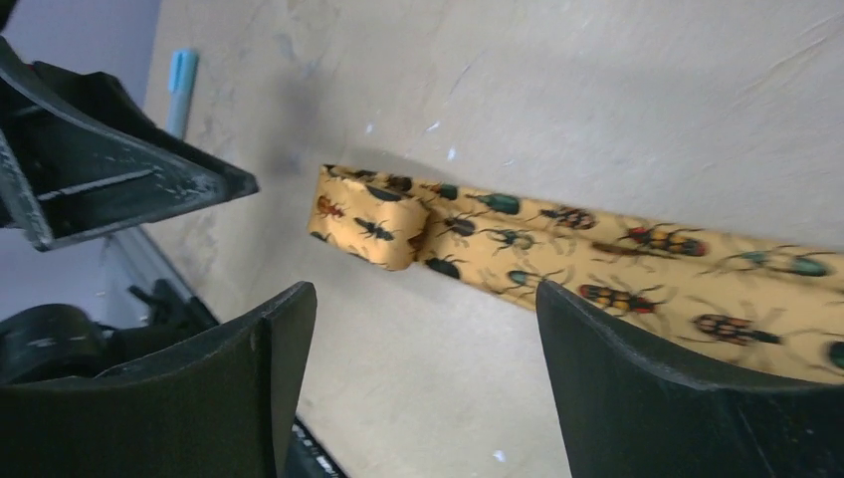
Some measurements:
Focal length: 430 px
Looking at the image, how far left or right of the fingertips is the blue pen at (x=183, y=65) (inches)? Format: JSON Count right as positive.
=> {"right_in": -9.8}
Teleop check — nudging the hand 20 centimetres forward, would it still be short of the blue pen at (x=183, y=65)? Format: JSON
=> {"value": true}
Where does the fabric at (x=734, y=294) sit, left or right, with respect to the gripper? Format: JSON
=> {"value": "right"}
